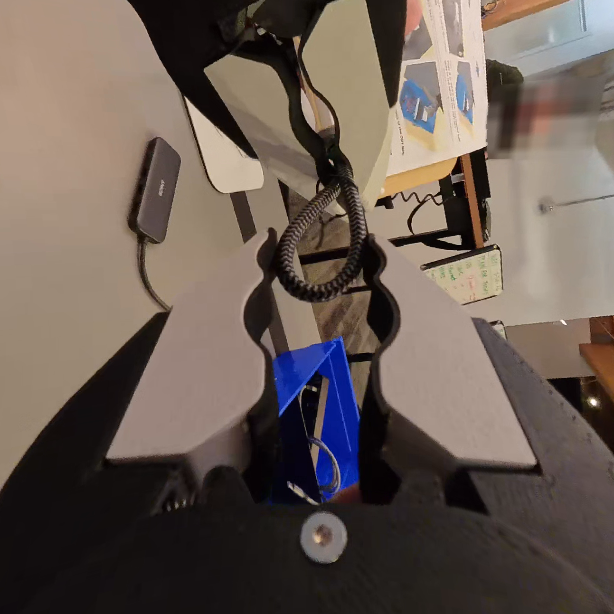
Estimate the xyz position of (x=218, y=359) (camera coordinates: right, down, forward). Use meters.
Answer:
(-0.018, 0.011, 0.083)

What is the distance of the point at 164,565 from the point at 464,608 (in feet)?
0.117

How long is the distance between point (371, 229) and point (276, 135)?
15.559 feet

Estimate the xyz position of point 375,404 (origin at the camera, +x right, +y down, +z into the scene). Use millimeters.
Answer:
(13, 18, 75)

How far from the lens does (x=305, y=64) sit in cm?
13.3

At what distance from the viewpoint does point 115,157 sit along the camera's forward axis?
367mm

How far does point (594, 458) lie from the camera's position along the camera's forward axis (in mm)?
64

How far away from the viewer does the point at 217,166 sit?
521 millimetres

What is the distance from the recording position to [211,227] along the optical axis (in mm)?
497

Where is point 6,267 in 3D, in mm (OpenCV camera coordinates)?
(-209, -29, 273)

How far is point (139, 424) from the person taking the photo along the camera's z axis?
71 mm

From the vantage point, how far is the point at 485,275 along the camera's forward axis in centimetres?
155.4

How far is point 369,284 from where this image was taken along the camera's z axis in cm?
12.6

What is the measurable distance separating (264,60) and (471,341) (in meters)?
0.121

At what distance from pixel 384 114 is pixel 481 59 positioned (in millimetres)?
697

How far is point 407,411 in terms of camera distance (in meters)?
0.072

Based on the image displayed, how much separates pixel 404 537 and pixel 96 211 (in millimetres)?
371
